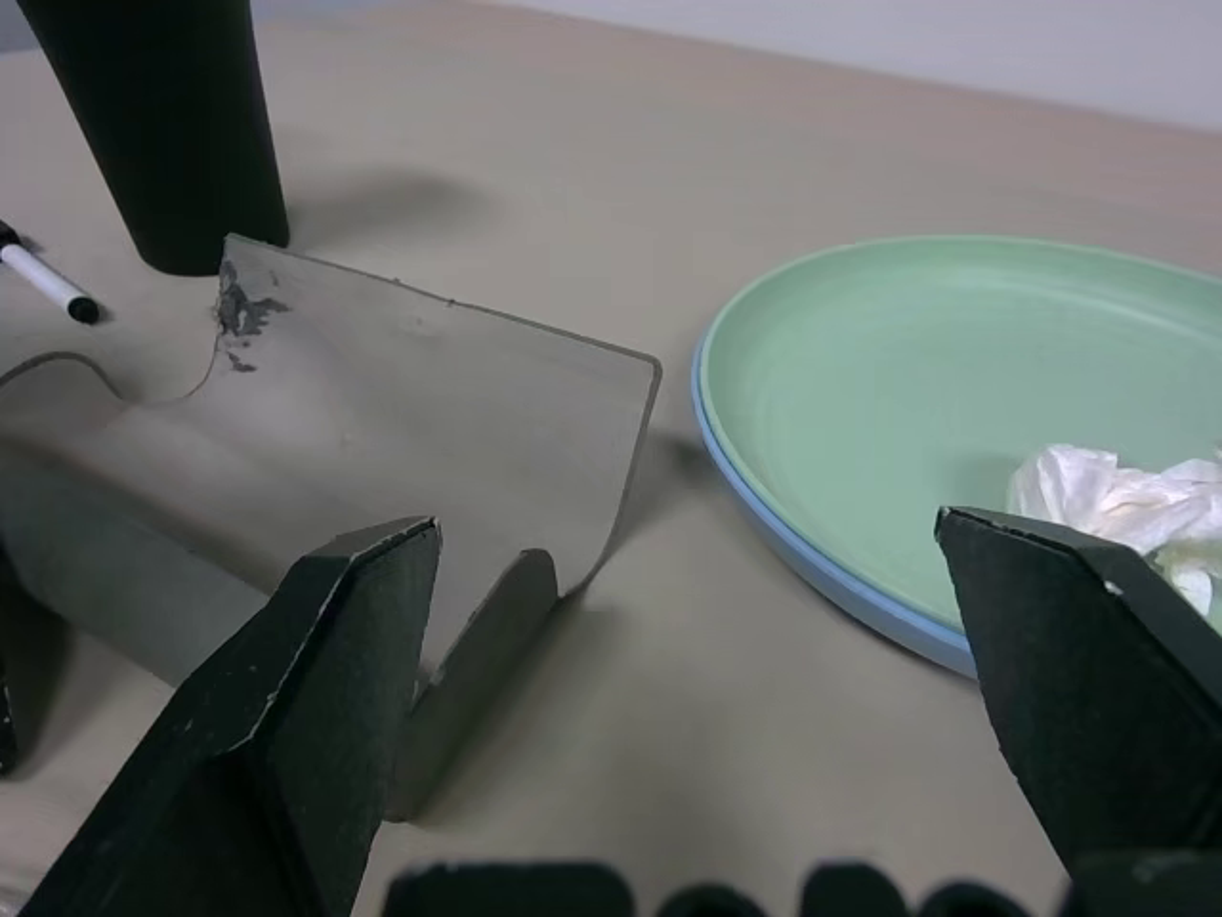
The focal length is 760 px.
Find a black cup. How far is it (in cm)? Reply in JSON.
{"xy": [159, 75], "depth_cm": 24.3}
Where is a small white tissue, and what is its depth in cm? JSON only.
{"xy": [1165, 514], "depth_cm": 16.1}
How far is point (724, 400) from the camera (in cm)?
20.8
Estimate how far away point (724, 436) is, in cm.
17.7
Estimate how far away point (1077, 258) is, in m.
0.26
